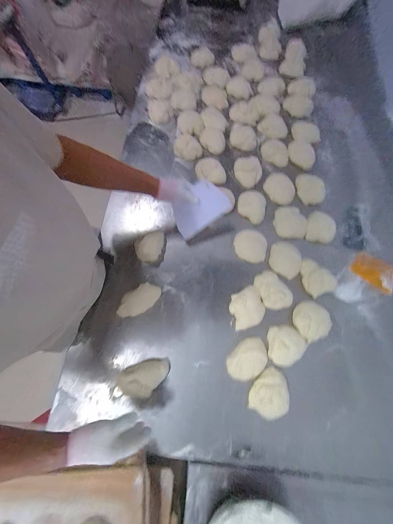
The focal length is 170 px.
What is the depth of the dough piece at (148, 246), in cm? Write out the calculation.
Edges: (150, 232), (150, 263)
True size ~ 11.2 cm
Size in pixels = 263 - 232 = 31 px
Distance = focal length * true size / size in pixels = 170 * 11.2 / 31 = 61.4 cm
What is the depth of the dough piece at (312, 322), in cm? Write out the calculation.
Edges: (299, 303), (324, 337)
True size ~ 13.2 cm
Size in pixels = sqrt((324 - 299)**2 + (337 - 303)**2) = 42 px
Distance = focal length * true size / size in pixels = 170 * 13.2 / 42 = 53.4 cm
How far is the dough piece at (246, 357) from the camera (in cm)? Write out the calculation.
Edges: (246, 338), (246, 381)
True size ~ 12.9 cm
Size in pixels = 381 - 338 = 43 px
Distance = focal length * true size / size in pixels = 170 * 12.9 / 43 = 51.0 cm
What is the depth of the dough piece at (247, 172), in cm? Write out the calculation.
Edges: (248, 156), (248, 189)
True size ~ 13.0 cm
Size in pixels = 189 - 156 = 33 px
Distance = focal length * true size / size in pixels = 170 * 13.0 / 33 = 67.0 cm
